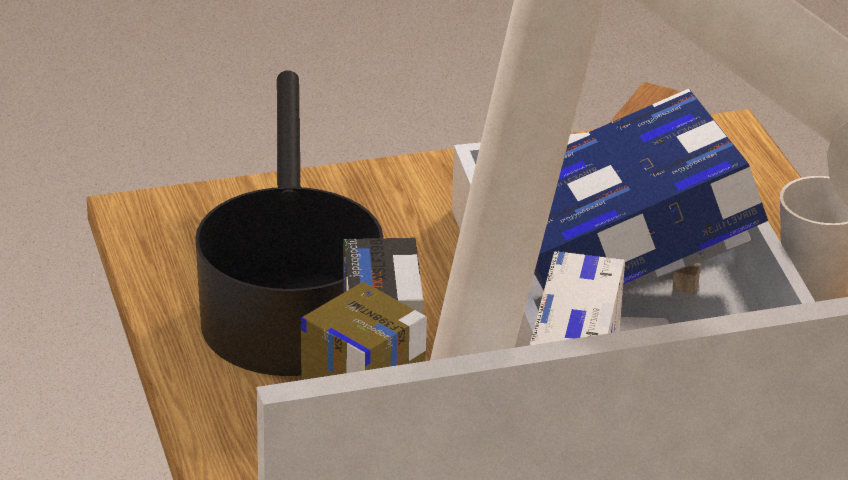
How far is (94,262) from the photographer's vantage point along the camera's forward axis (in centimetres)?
394.8

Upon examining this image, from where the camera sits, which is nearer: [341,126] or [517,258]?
[517,258]

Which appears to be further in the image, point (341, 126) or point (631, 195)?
point (341, 126)

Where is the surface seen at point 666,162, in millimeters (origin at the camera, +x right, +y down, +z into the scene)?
(217, -69, 2321)

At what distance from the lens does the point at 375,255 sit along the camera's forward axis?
2.178 meters

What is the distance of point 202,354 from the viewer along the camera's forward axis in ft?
7.726

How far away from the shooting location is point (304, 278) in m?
2.453

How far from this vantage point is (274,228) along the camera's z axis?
7.990 ft

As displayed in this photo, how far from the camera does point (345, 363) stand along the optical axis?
6.699 ft

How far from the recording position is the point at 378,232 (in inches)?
93.01

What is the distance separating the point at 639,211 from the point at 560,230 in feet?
0.238

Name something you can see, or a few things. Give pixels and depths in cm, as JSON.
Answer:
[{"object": "box", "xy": [650, 190], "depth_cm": 228.9}, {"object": "cup", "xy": [816, 235], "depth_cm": 237.3}]

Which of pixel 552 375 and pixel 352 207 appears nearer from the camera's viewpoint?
pixel 552 375

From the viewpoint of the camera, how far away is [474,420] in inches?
69.73

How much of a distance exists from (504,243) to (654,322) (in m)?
0.540

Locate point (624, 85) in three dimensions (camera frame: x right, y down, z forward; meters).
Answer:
(0.342, -0.264, 4.431)

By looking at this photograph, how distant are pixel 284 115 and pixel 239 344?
27.1 centimetres

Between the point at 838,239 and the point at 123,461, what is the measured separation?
1447 mm
